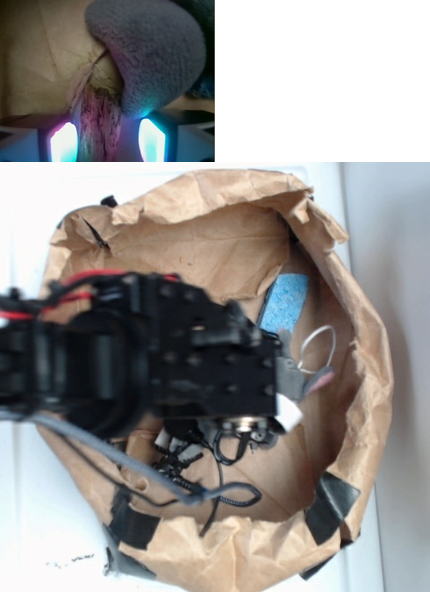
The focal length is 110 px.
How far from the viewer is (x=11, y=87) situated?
2.42 inches

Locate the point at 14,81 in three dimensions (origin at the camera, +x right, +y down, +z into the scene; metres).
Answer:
(-0.051, -0.001, 0.061)

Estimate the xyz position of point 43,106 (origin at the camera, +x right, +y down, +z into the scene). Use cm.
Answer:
(-3.4, 1.4, 6.2)

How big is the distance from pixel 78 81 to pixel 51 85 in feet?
0.05

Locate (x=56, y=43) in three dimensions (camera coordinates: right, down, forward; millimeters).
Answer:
(-25, -21, 58)

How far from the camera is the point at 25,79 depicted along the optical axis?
2.38 inches

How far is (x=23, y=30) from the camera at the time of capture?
2.31 inches

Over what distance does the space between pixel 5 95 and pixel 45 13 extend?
0.05m

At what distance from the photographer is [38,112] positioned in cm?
6.3

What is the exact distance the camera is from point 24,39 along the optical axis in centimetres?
5.9

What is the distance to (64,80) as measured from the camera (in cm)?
6.0

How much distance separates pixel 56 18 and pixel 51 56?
0.02 metres

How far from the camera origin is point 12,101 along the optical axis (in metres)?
0.06

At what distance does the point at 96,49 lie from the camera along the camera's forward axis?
5.9cm

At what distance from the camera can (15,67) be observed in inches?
2.38

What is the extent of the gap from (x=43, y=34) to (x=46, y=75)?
0.073 ft
